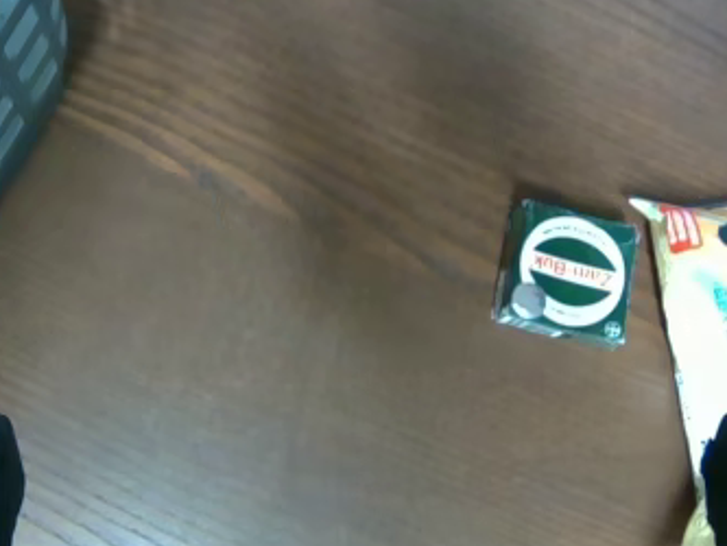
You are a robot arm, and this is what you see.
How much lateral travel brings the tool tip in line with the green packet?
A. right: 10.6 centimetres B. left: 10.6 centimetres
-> A
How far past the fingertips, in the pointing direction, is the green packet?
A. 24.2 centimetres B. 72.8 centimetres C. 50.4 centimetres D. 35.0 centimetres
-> A
